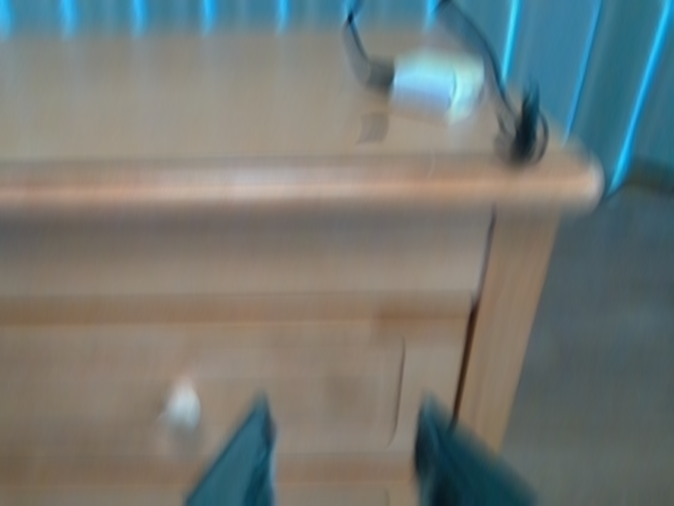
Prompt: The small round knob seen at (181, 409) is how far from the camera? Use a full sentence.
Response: The camera is separated from the small round knob seen at (181, 409) by 39.1 centimeters.

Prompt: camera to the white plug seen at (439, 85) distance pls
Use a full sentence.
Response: From the look of it, the white plug seen at (439, 85) is 41.2 centimeters from the camera.

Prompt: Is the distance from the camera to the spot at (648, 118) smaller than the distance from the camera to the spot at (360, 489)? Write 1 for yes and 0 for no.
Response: 0

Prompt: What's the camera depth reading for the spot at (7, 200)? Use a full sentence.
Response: From the lens, the spot at (7, 200) is about 31.3 centimeters away.

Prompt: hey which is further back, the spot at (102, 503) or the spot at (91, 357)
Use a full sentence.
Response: For the spot at (102, 503) versus the spot at (91, 357), the deeper object is the spot at (102, 503).

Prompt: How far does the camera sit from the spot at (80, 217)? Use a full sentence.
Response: From the lens, the spot at (80, 217) is about 32.4 centimeters away.

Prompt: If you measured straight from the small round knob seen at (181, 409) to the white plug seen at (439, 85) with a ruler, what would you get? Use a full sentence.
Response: Measured point to point, the small round knob seen at (181, 409) and the white plug seen at (439, 85) are 26.5 centimeters apart.

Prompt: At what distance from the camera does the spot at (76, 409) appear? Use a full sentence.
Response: The spot at (76, 409) lies at roughly 40.7 centimeters from the camera.

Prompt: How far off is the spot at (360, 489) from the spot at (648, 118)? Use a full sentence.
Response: The vector from the spot at (648, 118) to the spot at (360, 489) has a length of 144.7 centimeters.

